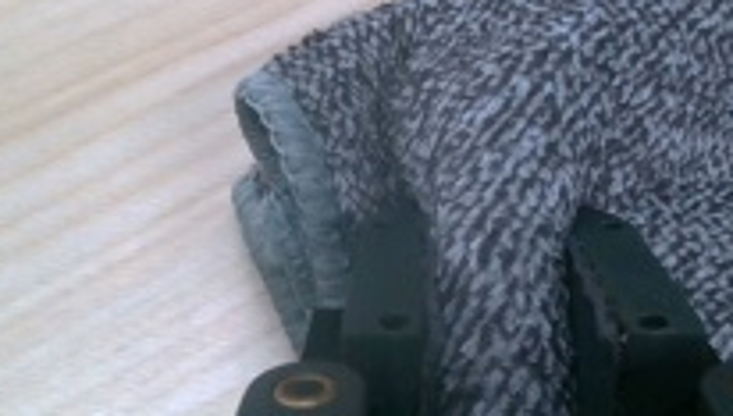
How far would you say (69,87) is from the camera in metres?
0.135

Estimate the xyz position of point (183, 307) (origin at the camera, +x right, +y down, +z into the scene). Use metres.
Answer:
(-0.028, 0.016, 0.122)

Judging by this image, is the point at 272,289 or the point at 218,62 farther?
the point at 218,62

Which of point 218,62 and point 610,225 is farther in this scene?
point 218,62

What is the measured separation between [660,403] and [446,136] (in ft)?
0.115

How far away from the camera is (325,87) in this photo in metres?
0.090

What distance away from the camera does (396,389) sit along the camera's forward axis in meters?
0.069

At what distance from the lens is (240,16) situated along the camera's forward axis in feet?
0.467

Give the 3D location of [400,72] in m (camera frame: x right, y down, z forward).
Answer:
(0.004, -0.016, 0.091)

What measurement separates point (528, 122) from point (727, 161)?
0.027 meters

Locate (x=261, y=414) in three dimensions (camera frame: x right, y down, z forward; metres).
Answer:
(-0.009, 0.017, 0.064)

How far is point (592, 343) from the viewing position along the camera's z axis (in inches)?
2.86

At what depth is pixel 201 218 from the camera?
0.418 feet

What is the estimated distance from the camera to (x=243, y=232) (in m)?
0.122

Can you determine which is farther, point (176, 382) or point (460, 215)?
point (176, 382)

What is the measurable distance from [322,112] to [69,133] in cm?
6.1

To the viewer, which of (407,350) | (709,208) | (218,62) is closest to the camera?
(407,350)

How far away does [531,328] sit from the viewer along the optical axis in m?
0.076

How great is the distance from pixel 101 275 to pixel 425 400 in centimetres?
7.0

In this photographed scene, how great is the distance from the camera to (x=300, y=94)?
0.294ft

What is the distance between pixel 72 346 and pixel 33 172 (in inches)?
1.18

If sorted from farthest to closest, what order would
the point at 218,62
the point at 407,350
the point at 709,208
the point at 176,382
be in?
the point at 218,62
the point at 176,382
the point at 709,208
the point at 407,350

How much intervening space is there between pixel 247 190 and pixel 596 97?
0.056 m
